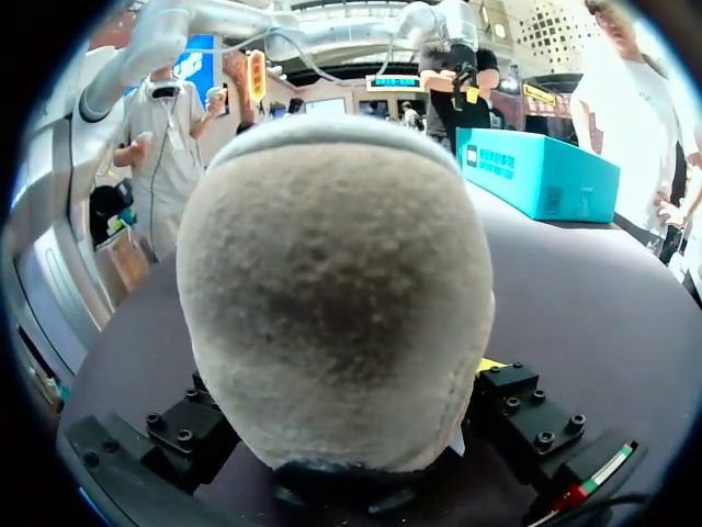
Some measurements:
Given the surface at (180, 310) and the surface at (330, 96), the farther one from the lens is the surface at (330, 96).
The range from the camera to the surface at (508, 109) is 3.95m.
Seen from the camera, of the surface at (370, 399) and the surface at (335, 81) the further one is the surface at (335, 81).
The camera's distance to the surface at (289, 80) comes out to 4.66m.
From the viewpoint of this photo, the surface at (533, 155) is 0.26m away.
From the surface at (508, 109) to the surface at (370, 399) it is 6.70m.
